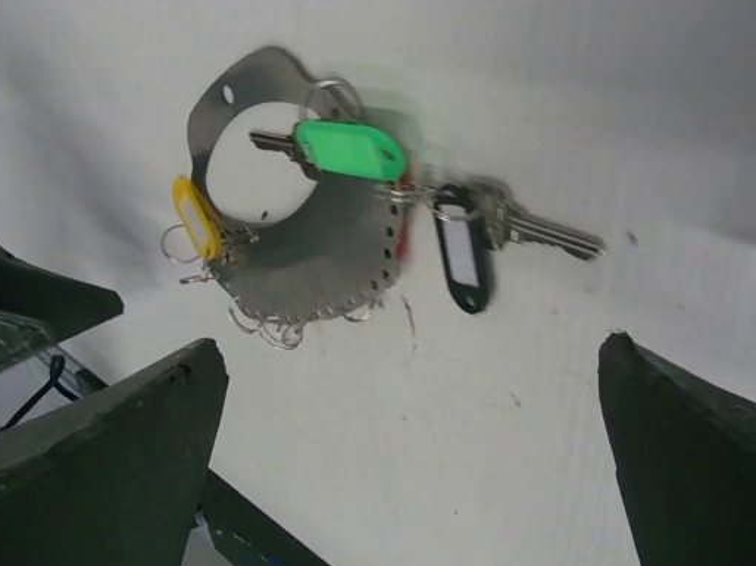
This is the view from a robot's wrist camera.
> What lateral correction lines the TCP up with the green tag seen at [352, 149], in centimeters? No need to be exact. Leave out the unit. Count right as positive.
-2
> Please estimate how far the green tag seen at [352, 149] lies ahead of the gripper tips along its pointing axis. Give it in centimeters. No need to be exact. Leave out the unit.
9
> Find the depth of the key seen at [512, 227]. Give it in centimeters. No need to be exact. Leave out the unit.
21
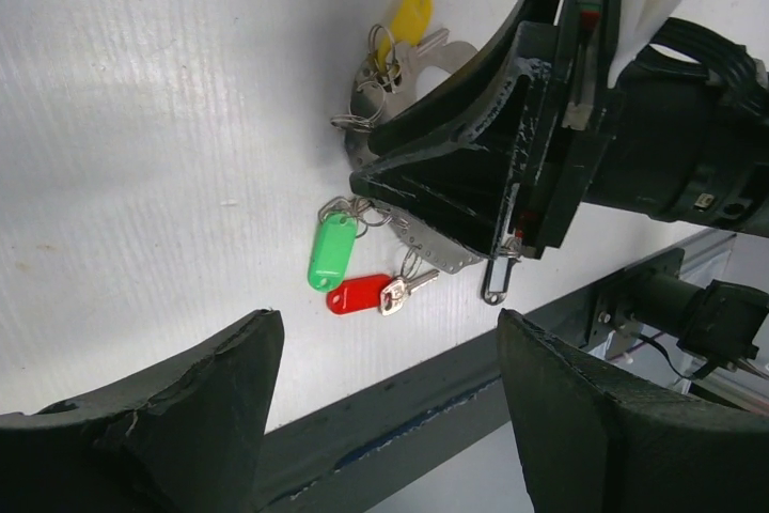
> What lateral correction lines the TCP up with the green tag seen at [336, 234], in centimeters? No need to be exact. Leave out the unit. Count right as positive.
-3
> Please estimate how far the green tag seen at [336, 234] lies ahead of the gripper tips along its pointing axis. Give it in centimeters. No need to be exact. Leave out the unit.
10
> Find the depth of the yellow tag seen at [409, 26]. Give it in centimeters. No need to be exact. Leave out the unit.
25
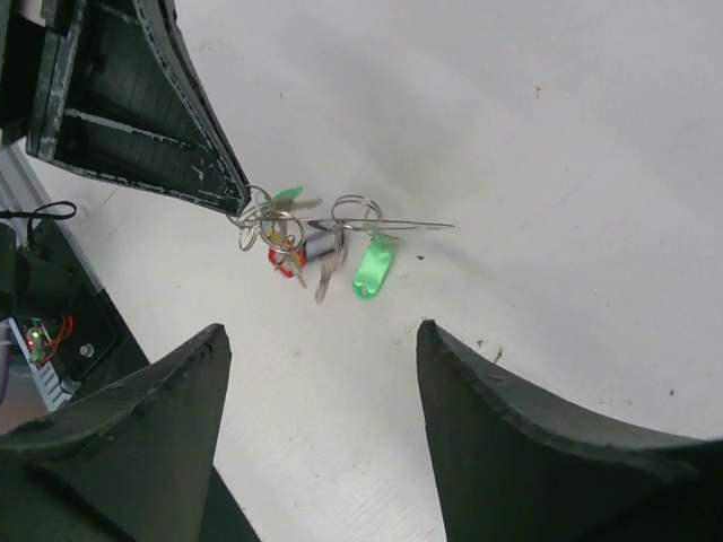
> What lateral correction lines the TCP up with the green tag seen at [380, 253], in centimeters? No need to be exact. Leave out the unit. Positive means right.
4
> Please estimate how far the green tag seen at [380, 253] lies ahead of the gripper tips along its pointing axis. Give it in centimeters. No need to be exact. Leave out the unit.
18
